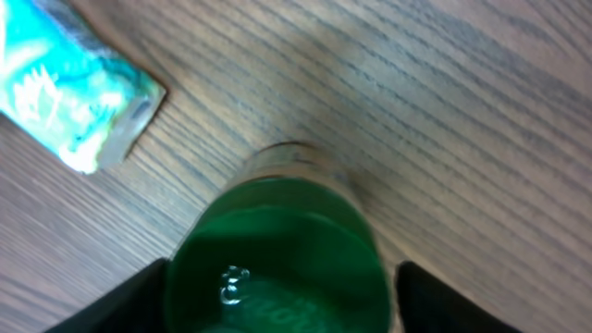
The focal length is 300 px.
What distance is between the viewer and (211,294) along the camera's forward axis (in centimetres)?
7.6

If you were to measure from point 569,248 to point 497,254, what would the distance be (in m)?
0.037

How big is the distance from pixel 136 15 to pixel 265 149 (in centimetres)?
9.0

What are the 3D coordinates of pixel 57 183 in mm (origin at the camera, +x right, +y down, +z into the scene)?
(-135, 10, 170)

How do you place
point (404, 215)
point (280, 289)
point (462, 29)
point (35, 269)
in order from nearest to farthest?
point (280, 289) < point (462, 29) < point (404, 215) < point (35, 269)

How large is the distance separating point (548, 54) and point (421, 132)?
0.216ft

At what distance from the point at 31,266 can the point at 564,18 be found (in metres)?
0.317

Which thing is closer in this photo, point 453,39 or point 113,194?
point 453,39

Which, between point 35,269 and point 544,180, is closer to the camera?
point 544,180

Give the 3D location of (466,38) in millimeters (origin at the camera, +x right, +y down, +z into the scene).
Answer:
(81, -59, 139)

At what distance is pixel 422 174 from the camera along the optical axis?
0.156 m

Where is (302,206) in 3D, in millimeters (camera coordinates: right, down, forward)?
(2, 10, 76)

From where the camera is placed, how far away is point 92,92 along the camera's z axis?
124mm

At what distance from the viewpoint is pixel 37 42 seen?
0.119 metres

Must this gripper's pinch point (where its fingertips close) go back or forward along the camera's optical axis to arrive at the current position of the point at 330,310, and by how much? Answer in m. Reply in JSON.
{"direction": "back", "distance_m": 0.019}

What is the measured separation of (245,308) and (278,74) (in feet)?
0.356

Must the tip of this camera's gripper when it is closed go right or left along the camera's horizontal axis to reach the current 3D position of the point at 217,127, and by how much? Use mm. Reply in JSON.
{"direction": "left", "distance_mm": 39}

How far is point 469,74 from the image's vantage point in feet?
0.468

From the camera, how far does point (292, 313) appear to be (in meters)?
0.076

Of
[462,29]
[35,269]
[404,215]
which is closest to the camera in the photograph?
[462,29]

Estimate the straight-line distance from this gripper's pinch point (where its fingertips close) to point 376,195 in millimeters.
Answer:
81

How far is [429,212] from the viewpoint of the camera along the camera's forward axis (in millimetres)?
160

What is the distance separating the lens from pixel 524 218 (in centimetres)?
15.8

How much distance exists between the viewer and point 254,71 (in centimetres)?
14.8

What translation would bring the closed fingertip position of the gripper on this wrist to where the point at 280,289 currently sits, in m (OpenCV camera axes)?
(-0.003, -0.003, -0.020)

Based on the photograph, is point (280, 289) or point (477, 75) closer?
point (280, 289)

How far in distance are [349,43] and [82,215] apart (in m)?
0.176
